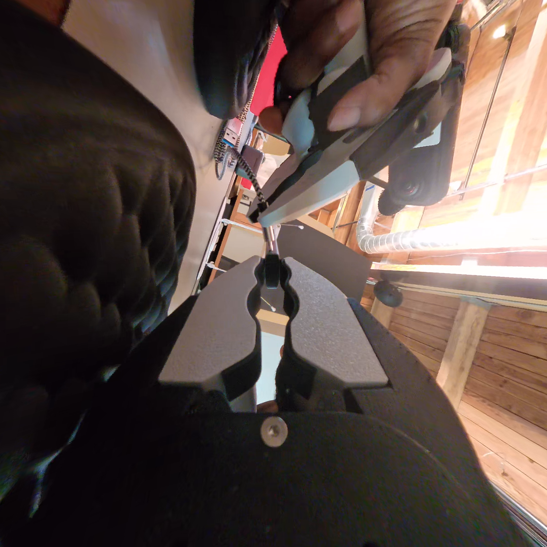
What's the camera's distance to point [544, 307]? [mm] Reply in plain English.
Measured from the camera, point [544, 307] is 1851 mm away.
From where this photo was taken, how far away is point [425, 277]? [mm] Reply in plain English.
The distance from the camera to point [425, 277] comes out to 2093 mm.
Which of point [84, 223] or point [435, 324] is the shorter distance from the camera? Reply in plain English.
Of the two, point [84, 223] and point [435, 324], the one nearest the camera is point [84, 223].
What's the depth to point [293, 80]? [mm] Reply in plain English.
Along the camera's viewing axis, point [293, 80] is 123 mm out.
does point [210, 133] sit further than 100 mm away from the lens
yep
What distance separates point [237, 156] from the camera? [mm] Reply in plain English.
From the lens, point [237, 156] is about 183 mm away.
